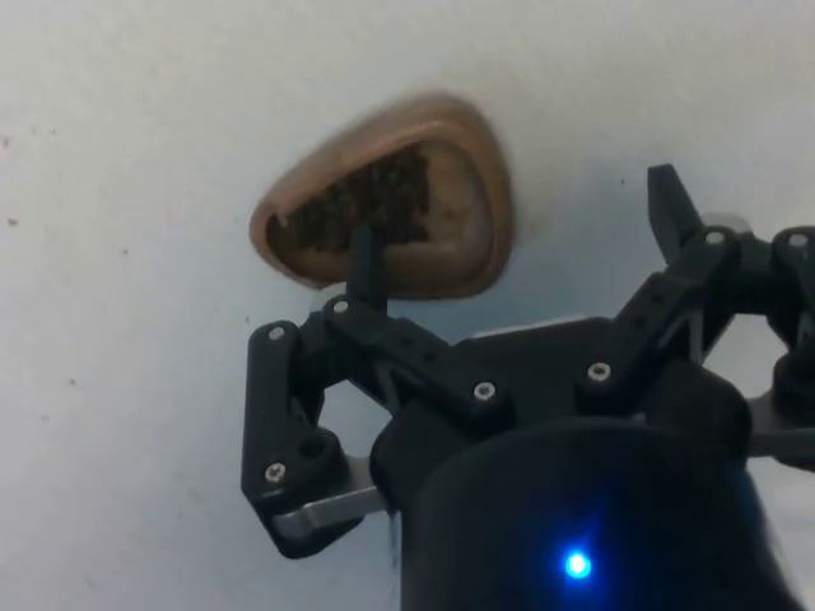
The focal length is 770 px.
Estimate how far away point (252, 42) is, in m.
0.262
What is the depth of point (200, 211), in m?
0.300
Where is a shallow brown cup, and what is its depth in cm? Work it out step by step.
Location: (466, 210)
Edge pixels: (262, 196), (512, 196)
Apparent size = 512 - 262 = 250 px
True size ≈ 9.2 cm
Depth = focal length * true size / apparent size = 770 * 9.2 / 250 = 28.3 cm
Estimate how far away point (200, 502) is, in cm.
40.0
